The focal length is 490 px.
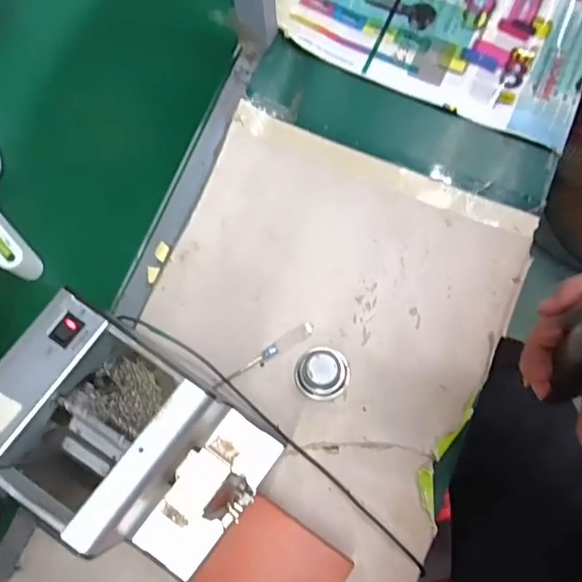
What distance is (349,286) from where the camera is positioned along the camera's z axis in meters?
0.488

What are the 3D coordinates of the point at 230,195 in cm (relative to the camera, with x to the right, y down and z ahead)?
(-5.8, -8.9, 51.2)

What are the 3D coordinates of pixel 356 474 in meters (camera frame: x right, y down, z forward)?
(0.060, 0.168, 0.421)

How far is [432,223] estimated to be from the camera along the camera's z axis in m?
0.502

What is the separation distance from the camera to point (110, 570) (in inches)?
16.80

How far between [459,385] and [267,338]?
0.618 ft

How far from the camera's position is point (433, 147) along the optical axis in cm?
54.1

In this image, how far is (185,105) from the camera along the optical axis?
63.1 cm

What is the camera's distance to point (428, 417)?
0.431 m

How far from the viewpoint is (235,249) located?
0.502 meters

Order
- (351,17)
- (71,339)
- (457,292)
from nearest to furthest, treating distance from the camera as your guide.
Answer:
(71,339), (457,292), (351,17)

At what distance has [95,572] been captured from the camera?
1.391ft

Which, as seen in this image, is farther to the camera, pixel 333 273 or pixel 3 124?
pixel 3 124

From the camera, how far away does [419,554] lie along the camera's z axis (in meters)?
0.395

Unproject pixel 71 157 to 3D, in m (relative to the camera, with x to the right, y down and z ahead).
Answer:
(-0.245, -0.143, 0.608)

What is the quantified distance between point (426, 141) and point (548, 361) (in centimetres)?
31.8

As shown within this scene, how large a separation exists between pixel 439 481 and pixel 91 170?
0.511 m

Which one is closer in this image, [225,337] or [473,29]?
[225,337]

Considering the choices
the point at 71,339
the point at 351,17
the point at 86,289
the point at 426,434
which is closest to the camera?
the point at 71,339

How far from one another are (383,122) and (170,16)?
0.910ft

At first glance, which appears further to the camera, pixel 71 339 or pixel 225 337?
pixel 225 337

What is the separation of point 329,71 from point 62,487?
48.4 centimetres

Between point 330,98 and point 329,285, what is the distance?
209 millimetres
